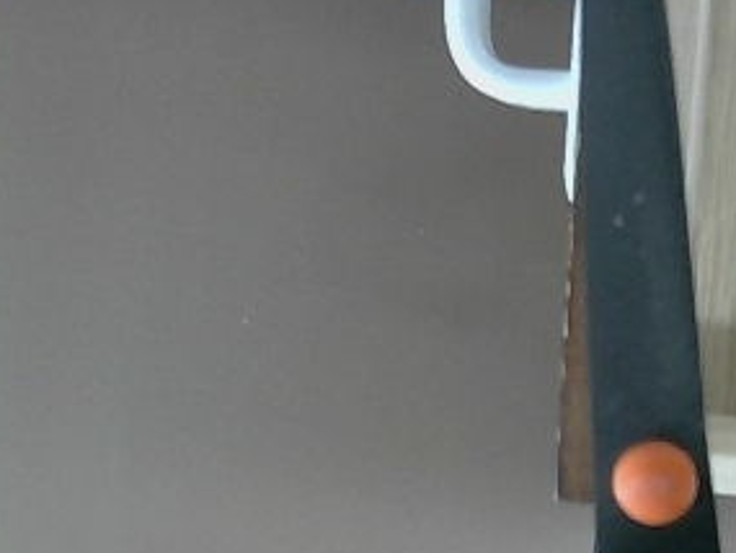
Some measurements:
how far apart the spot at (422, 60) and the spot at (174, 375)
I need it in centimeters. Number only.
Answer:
13.7
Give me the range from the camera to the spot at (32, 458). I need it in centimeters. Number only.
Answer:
43.3
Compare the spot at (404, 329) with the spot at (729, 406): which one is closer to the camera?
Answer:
spot at (729, 406)
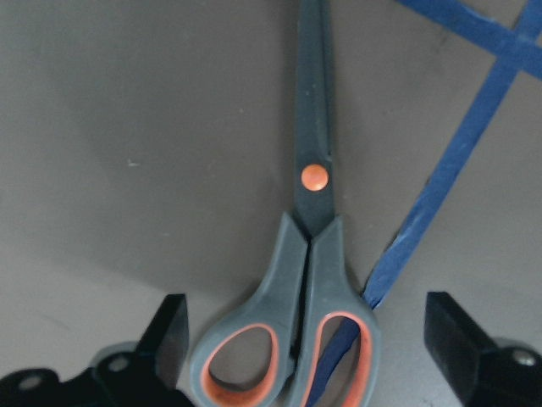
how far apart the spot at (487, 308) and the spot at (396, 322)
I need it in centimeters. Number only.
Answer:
4.0
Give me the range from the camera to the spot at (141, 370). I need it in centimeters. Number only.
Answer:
9.4
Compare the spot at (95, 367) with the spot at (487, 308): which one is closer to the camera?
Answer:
spot at (95, 367)
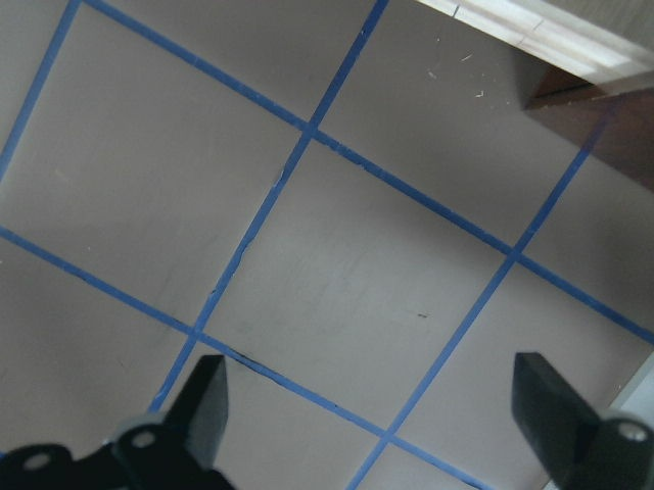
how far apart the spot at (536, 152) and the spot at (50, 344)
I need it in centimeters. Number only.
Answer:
52.6
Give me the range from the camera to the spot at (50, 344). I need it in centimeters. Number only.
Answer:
48.3
